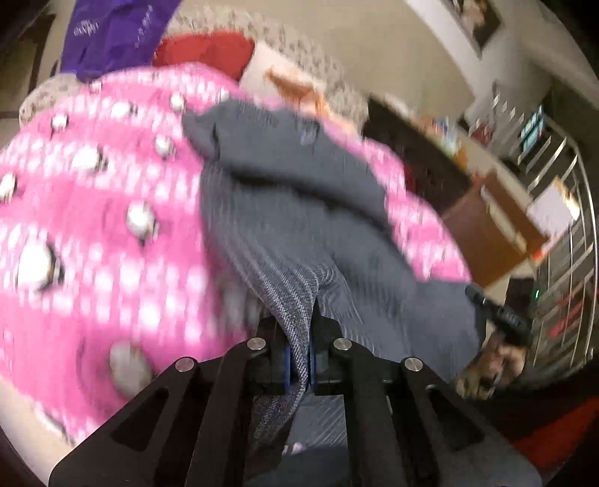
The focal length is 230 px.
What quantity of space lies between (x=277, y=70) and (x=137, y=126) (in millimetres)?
746

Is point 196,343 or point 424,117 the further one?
point 424,117

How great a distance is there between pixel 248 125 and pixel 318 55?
0.953m

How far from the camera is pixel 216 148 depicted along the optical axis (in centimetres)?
28.2

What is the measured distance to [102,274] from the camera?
13.1 centimetres

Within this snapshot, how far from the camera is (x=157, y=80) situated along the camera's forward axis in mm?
297

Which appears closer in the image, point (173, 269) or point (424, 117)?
point (173, 269)

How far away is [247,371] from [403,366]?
0.181ft

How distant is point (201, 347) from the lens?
0.506ft

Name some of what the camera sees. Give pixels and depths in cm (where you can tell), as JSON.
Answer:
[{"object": "purple bag", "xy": [112, 29]}, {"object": "red cloth", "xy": [206, 51]}, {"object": "grey garment", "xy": [299, 195], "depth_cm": 33.1}, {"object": "pink patterned blanket", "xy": [93, 232]}]

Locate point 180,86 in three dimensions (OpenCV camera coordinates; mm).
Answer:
(-225, -306, 324)

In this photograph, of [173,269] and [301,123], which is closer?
[173,269]

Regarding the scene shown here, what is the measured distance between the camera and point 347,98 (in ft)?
3.571

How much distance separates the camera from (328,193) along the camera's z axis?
13.88 inches

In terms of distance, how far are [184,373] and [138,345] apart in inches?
4.06

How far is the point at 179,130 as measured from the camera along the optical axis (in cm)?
28.8

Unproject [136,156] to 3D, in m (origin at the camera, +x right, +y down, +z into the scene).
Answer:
(-0.196, -0.108, 0.216)

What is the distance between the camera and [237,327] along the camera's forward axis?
0.181 metres
